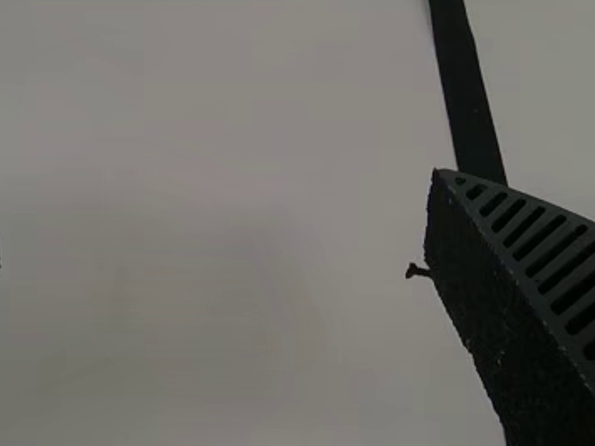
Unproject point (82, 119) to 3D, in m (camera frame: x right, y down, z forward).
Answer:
(-0.119, -0.057, 0.357)

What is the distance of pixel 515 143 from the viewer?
0.359 meters

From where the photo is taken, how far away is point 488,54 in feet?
1.311

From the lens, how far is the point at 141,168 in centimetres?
33.9

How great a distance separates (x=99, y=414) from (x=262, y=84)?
20.3 cm

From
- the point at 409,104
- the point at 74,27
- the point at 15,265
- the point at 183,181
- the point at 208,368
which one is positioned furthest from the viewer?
the point at 74,27

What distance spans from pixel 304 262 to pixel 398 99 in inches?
4.78

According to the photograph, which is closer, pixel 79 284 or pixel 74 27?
pixel 79 284

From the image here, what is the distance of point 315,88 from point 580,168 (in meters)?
0.148

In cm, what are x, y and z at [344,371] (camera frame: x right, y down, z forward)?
(1.9, 6.2, 28.1)

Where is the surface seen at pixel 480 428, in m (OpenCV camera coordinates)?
(0.073, 0.082, 0.271)

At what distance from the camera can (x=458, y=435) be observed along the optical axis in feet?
0.880

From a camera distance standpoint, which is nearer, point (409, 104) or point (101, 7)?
point (409, 104)

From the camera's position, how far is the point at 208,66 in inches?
15.20

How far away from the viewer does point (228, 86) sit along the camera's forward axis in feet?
1.234

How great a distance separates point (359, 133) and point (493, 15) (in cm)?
13.8

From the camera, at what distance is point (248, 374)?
278 mm

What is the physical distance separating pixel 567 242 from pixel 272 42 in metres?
0.330

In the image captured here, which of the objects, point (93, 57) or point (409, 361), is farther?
point (93, 57)

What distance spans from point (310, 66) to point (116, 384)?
8.48 inches

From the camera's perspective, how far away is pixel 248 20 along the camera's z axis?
0.411m

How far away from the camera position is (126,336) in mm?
285

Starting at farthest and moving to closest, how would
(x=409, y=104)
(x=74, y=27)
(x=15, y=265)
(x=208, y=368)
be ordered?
(x=74, y=27)
(x=409, y=104)
(x=15, y=265)
(x=208, y=368)
